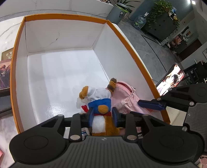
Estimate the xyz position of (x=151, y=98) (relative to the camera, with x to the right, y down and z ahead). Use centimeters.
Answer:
(10.6, 2.4, 20.0)

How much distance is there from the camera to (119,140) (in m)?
0.060

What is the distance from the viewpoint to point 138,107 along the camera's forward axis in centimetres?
19.6

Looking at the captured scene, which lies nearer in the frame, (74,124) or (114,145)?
(114,145)

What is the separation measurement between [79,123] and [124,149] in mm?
48

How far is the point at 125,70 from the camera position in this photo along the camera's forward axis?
24.5cm

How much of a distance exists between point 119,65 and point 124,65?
0.017 m

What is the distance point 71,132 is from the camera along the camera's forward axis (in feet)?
0.219

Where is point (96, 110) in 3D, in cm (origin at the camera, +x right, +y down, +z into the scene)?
(-1.2, 3.2, 13.5)

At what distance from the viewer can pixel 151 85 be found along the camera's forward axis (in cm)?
19.7

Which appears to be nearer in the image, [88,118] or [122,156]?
[122,156]

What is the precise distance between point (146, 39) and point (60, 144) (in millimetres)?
2708

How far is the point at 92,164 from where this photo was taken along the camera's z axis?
39 millimetres

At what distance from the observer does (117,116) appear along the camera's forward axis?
0.353 feet

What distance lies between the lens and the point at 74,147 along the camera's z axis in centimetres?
5.1

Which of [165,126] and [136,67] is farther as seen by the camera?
[136,67]

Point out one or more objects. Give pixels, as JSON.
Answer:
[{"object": "box", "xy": [19, 54]}]

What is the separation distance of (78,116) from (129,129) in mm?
52
